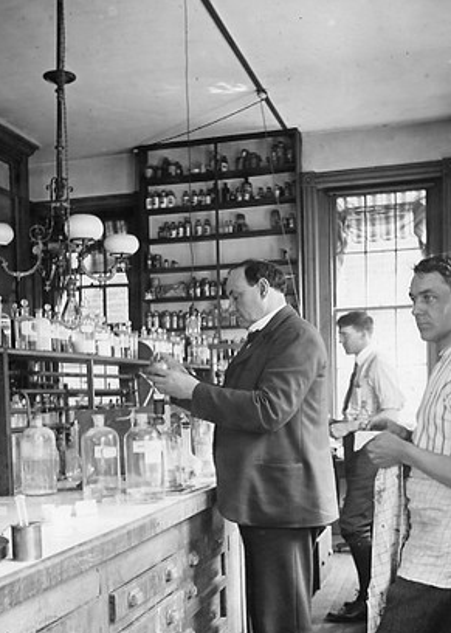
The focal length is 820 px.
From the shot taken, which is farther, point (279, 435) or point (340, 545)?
point (340, 545)

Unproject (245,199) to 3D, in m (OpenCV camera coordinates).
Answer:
(0.17, -1.01, 7.15)

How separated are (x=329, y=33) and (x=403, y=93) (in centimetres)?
136

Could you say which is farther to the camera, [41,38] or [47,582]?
[41,38]

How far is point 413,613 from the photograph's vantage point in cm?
227

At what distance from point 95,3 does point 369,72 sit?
6.82 feet

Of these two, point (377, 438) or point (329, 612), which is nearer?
point (377, 438)

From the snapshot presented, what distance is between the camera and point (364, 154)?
277 inches

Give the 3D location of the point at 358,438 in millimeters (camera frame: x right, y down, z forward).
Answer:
(435, 399, 2682)

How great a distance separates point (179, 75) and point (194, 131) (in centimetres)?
138

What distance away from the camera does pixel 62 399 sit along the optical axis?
205 inches

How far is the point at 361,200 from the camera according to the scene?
7.18 m

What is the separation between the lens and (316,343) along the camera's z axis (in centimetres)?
274

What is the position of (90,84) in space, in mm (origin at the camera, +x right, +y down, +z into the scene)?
(-945, -1620, 5760)

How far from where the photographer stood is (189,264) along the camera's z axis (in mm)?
7479

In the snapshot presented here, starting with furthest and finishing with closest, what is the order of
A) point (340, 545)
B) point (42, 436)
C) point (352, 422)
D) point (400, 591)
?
point (340, 545), point (352, 422), point (42, 436), point (400, 591)

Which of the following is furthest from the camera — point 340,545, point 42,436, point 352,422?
point 340,545

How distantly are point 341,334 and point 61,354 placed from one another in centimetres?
307

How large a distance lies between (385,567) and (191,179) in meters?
5.24

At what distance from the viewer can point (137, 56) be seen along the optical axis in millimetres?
5298

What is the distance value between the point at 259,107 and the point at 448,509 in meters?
4.73

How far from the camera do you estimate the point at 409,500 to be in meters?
2.40

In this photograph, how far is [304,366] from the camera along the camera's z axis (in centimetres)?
265
